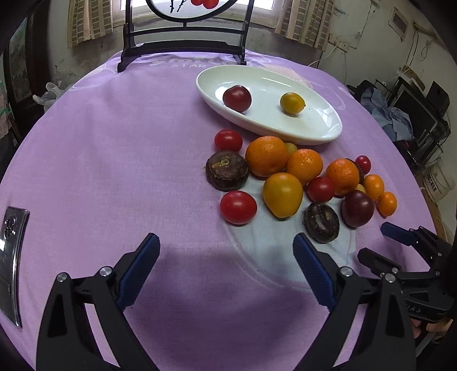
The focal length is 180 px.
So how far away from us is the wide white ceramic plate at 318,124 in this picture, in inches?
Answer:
11 in
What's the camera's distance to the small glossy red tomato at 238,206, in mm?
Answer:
137 mm
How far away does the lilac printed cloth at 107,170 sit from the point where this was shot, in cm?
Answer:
16 cm
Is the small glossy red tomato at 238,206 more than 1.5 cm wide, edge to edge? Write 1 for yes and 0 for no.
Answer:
1
